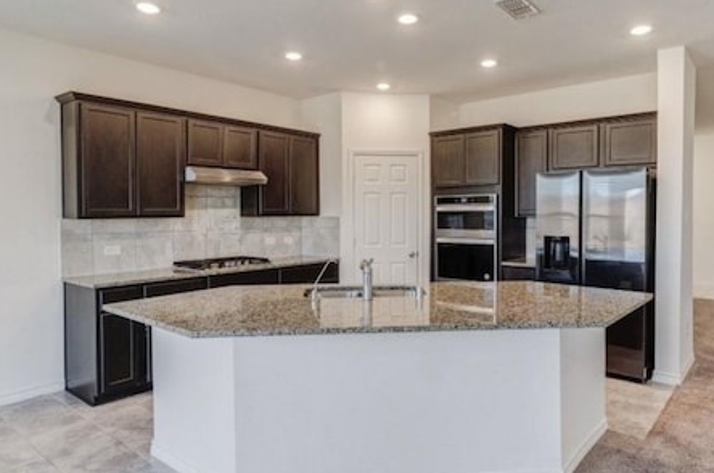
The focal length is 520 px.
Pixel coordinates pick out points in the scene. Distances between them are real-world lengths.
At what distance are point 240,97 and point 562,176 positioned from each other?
3.27 meters

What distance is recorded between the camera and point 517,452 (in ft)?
8.47

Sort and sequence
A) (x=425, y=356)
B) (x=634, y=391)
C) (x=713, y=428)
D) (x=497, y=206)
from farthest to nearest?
(x=497, y=206) > (x=634, y=391) > (x=713, y=428) > (x=425, y=356)

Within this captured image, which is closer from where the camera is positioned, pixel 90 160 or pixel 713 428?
pixel 713 428

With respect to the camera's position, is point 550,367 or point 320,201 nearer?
point 550,367

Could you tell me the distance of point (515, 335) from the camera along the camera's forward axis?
8.32 feet

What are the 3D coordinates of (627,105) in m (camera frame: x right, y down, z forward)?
(2.57, -1.25, 4.67)

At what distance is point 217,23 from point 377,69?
5.16 feet

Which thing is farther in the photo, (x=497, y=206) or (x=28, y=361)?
(x=497, y=206)

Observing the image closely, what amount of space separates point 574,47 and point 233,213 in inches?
137

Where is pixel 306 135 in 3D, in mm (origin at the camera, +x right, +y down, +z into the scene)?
(-537, -1092, 5544)

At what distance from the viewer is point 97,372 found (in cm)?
380

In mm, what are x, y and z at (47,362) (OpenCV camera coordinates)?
(-2322, 939, 4110)

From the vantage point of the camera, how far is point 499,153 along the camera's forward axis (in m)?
5.00

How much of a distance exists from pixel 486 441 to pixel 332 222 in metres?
3.43

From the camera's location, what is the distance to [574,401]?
8.96ft

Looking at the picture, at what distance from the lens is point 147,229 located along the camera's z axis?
15.1 ft

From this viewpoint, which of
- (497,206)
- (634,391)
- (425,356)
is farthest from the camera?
(497,206)

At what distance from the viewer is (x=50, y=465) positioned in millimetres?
2998

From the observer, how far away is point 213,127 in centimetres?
469

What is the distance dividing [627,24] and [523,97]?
2.09 m

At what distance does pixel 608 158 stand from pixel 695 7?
63.7 inches

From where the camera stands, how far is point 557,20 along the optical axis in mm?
3301
